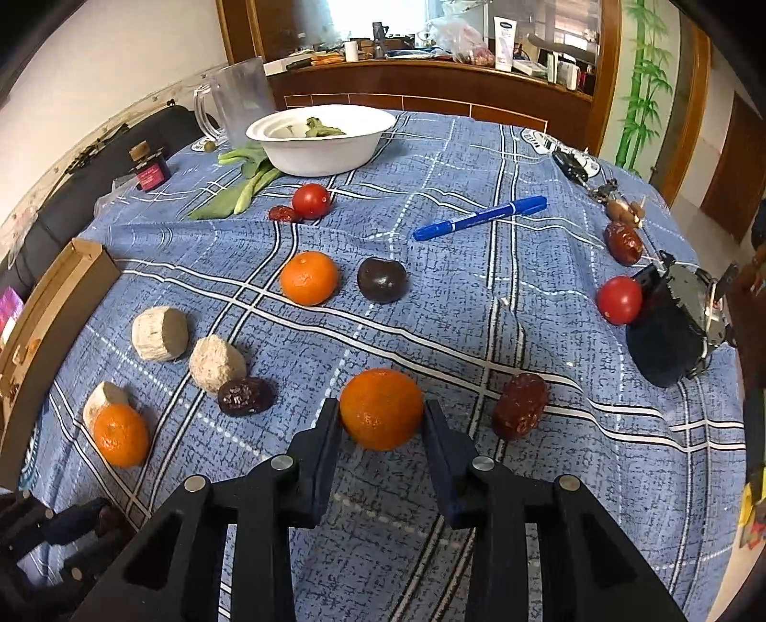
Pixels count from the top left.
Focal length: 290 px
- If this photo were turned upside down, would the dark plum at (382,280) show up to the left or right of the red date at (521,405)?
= right
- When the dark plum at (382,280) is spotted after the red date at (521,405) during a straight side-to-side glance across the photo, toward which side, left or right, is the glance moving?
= left
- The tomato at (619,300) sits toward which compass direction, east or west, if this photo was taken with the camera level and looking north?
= east
